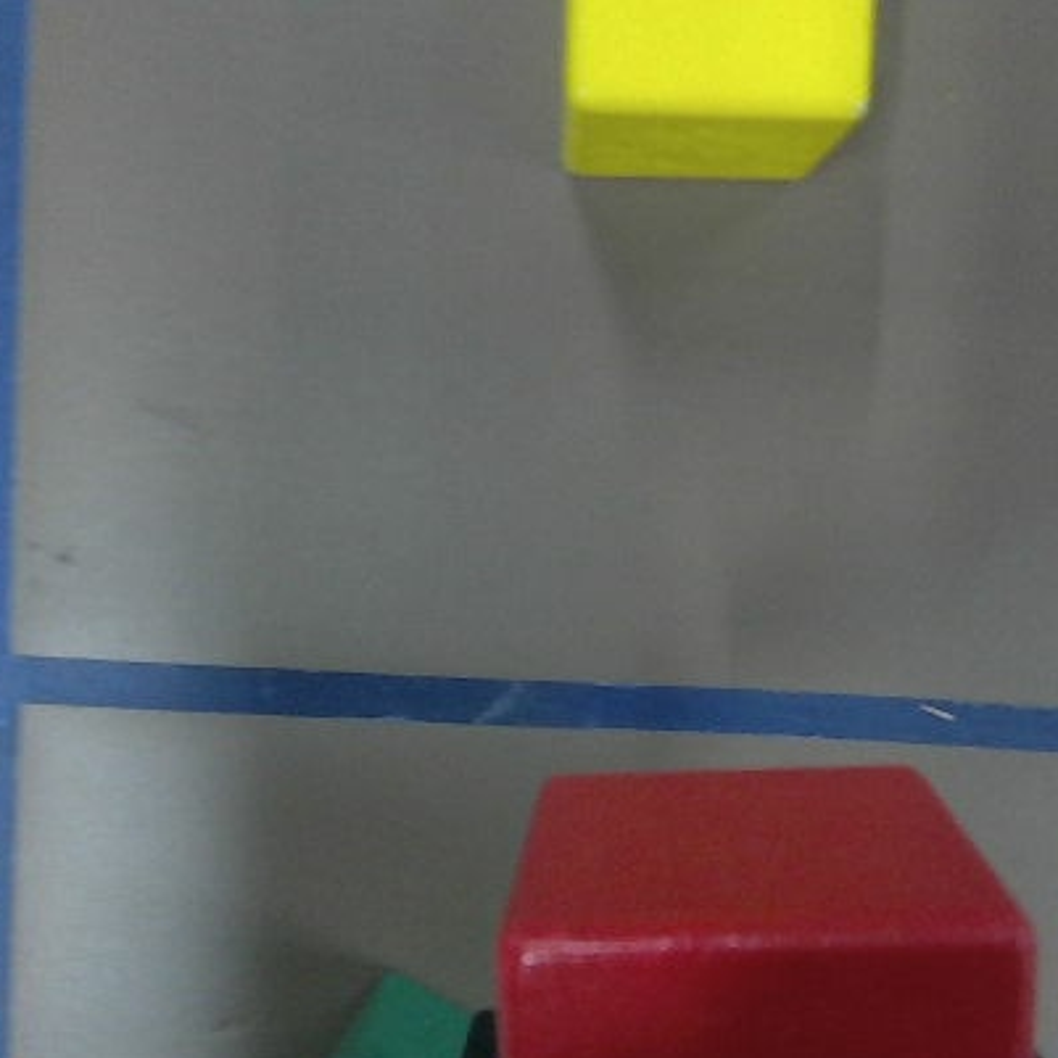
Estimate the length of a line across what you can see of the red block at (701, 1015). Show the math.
Actual span ≈ 4.9 cm
Endpoints: (499, 1015), (1030, 1015)
Span in pixels = 1030 − 499 = 531 px
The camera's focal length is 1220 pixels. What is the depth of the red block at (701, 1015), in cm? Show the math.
Distance = focal length × actual span / span in pixels = 1220 × 4.9 / 531 = 11.3 cm
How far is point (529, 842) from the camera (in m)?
0.136
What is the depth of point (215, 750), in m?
0.235
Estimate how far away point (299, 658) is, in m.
0.234
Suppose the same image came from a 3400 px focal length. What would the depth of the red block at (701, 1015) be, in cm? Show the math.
Distance = focal length × actual span / span in pixels = 3400 × 4.9 / 531 = 31.4 cm
